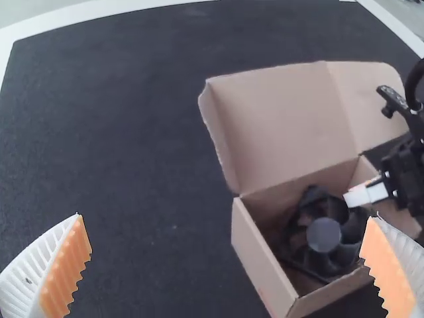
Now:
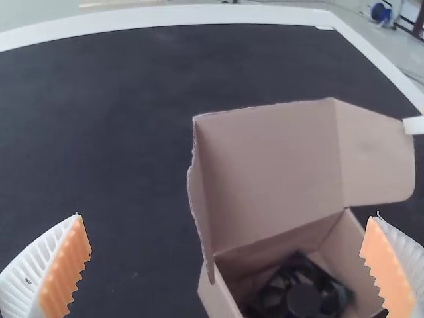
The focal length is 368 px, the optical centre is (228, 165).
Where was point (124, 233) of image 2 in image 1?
[162, 190]
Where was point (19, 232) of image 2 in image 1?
[61, 196]
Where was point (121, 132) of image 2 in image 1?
[156, 100]
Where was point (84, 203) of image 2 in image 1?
[124, 165]
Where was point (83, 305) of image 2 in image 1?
[122, 258]
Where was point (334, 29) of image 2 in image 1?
[355, 0]
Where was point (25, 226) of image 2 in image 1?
[67, 190]
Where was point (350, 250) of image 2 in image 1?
hidden
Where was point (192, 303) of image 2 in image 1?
[226, 251]
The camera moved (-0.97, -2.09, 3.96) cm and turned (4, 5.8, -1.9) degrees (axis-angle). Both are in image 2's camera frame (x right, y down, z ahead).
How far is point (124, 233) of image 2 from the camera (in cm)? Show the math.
Same point in image 1: (162, 190)
Lens distortion: too large to triangulate
Depth by eye: about 42.9 cm
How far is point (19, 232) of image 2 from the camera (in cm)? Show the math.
Same point in image 1: (61, 196)
Lens distortion: too large to triangulate
Depth by eye: about 39.1 cm
